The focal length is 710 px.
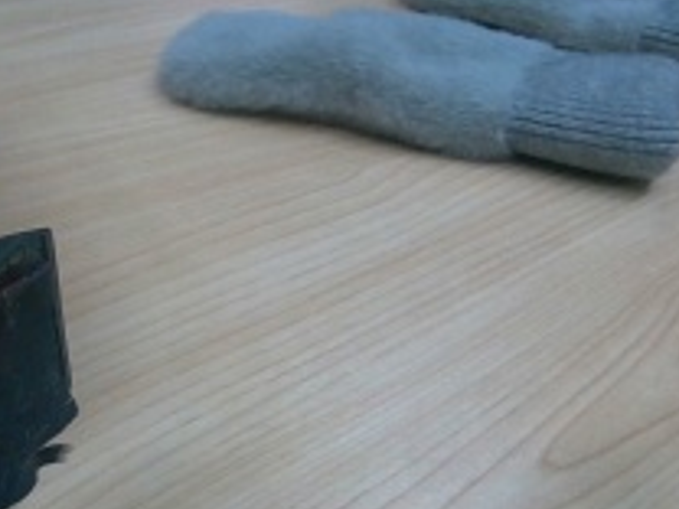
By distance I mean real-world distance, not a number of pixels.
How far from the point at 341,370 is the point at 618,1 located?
0.297m

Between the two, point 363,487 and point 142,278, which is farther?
point 142,278

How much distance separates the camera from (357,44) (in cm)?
28.3

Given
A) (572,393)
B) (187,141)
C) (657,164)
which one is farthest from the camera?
(187,141)

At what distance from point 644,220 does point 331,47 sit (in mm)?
138

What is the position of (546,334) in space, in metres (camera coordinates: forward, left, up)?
(0.198, -0.058, -0.022)

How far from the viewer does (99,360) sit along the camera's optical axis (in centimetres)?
18.3

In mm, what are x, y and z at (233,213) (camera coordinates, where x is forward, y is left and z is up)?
(242, 36, 14)

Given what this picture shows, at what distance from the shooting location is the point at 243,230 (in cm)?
23.5

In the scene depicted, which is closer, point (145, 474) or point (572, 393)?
point (145, 474)

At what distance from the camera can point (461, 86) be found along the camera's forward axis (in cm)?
27.6

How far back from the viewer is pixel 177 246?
0.740 feet

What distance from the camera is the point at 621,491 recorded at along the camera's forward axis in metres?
0.156

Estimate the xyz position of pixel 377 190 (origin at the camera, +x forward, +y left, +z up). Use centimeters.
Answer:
(25.9, -1.4, 2.3)

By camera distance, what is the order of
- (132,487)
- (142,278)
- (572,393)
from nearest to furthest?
(132,487) → (572,393) → (142,278)

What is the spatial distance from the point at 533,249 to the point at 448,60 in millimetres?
98

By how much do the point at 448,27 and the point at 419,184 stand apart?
92 millimetres

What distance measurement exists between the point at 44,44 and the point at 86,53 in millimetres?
28

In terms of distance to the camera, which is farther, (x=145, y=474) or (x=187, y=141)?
(x=187, y=141)

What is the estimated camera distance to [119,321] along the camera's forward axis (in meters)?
0.196

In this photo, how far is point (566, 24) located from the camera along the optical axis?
0.384 meters

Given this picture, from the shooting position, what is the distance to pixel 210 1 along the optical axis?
1.471 ft

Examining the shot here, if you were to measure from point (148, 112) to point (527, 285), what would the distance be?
181 mm
